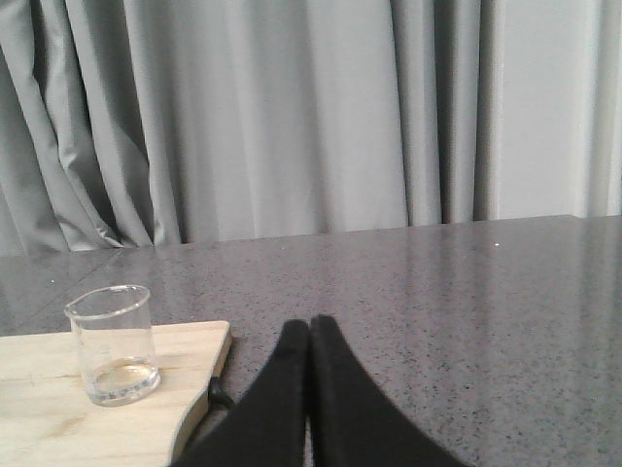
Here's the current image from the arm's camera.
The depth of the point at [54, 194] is 69.9 cm.
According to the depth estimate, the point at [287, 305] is 46.8 cm from the camera.
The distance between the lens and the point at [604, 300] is 42.6 cm.
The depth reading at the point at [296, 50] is 67.3 cm.
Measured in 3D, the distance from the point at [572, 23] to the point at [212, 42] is 49.7 cm.
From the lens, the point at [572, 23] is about 65.4 cm away.
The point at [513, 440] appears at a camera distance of 26.3 cm.
